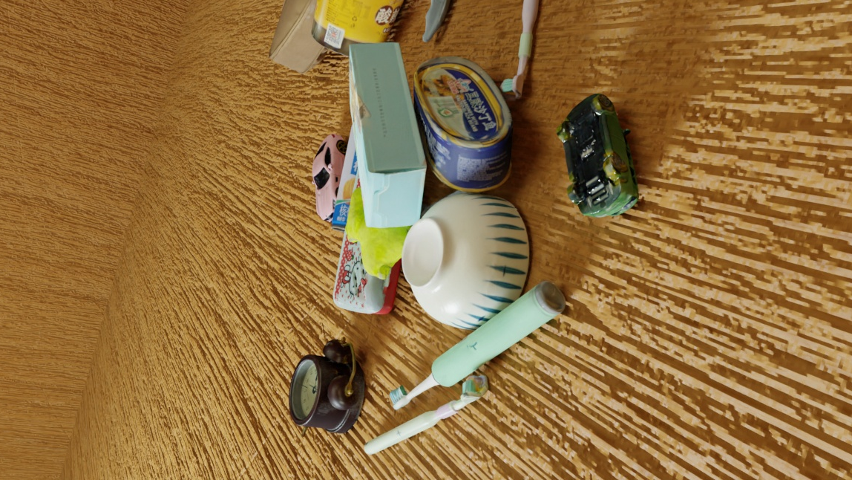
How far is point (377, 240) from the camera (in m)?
0.631
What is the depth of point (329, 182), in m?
0.877
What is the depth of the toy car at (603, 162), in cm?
47.2
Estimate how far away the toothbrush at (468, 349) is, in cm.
56.2
